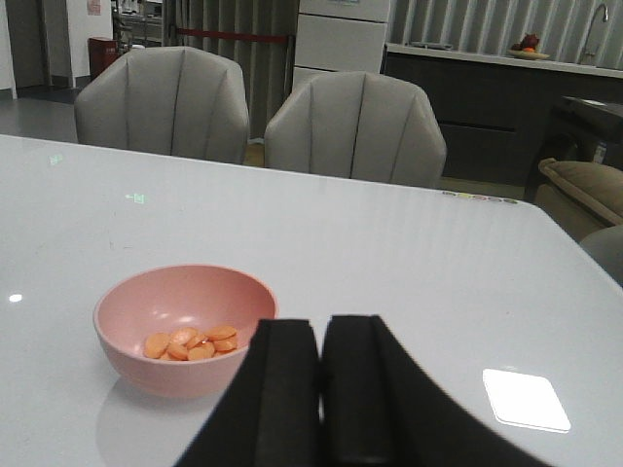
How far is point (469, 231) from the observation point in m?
0.737

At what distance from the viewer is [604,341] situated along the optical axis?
49.3 cm

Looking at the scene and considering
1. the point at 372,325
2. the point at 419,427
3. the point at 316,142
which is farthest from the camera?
the point at 316,142

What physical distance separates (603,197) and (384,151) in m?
0.603

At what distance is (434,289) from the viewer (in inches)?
21.79

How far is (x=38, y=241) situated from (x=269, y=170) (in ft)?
1.470

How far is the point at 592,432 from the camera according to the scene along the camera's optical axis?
1.218ft

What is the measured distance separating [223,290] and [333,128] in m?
0.960

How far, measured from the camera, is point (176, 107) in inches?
54.66

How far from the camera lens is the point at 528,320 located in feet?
1.689

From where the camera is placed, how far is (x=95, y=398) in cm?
34.9

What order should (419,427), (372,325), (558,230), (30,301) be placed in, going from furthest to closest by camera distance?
(558,230)
(30,301)
(372,325)
(419,427)

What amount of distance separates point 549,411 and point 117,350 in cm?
33.3

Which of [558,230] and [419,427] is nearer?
[419,427]

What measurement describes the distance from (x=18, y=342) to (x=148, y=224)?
0.262 m

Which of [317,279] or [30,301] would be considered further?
[317,279]

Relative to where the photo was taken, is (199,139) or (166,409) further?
(199,139)

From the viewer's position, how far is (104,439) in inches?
12.47

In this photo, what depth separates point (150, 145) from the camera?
1394 mm

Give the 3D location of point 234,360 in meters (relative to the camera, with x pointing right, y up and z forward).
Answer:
(-0.050, -0.093, 0.323)

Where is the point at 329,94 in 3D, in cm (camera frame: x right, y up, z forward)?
(5.7, 34.9, 131.2)

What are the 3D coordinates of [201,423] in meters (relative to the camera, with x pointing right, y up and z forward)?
(-0.075, -0.141, 0.338)

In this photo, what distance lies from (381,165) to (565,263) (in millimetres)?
690
